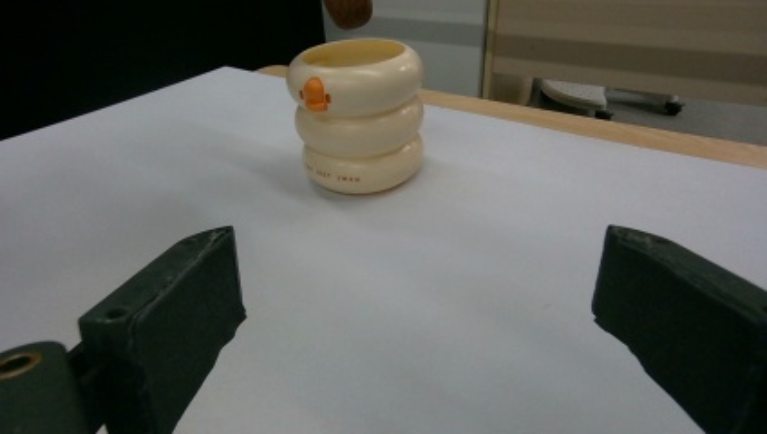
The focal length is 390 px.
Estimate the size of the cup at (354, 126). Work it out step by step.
Real span: about 12.8 cm
Endpoints: (354, 40), (354, 194)
Span in the image = 194 - 40 = 154 px
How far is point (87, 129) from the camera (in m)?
0.471
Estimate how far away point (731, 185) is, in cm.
29.3
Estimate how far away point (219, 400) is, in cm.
18.5
